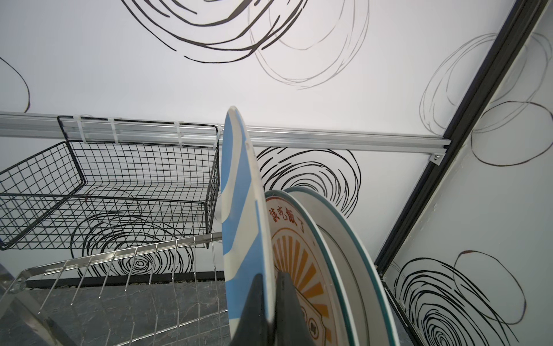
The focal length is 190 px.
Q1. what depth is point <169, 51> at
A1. Roughly 322mm

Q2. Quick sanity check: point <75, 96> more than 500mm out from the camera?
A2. Nope

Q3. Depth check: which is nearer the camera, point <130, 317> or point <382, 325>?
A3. Point <382, 325>

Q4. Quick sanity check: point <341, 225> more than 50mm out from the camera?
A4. Yep

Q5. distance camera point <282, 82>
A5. Roughly 363mm

